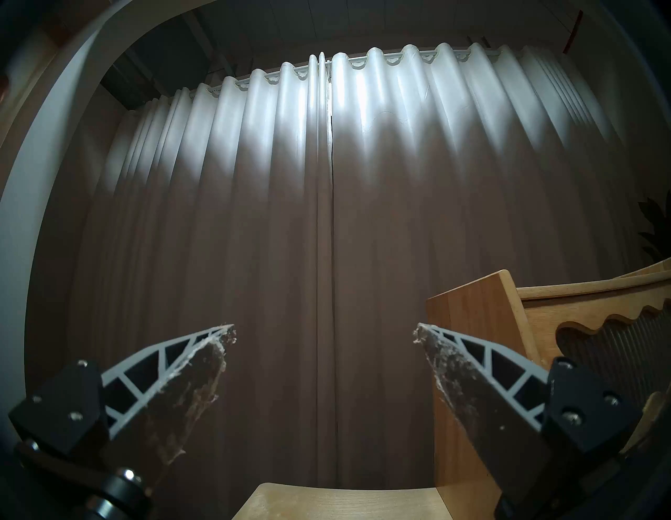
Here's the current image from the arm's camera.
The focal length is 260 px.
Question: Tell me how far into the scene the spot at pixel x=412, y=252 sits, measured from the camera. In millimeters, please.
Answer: 1197 mm

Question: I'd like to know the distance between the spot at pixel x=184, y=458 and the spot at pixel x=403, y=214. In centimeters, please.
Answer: 162.5 cm

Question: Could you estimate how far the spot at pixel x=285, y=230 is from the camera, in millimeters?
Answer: 1312 mm

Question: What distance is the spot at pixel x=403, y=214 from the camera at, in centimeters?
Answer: 126.6 cm

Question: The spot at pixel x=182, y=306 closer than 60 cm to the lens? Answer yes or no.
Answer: No

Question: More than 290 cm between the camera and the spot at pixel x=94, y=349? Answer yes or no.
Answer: No

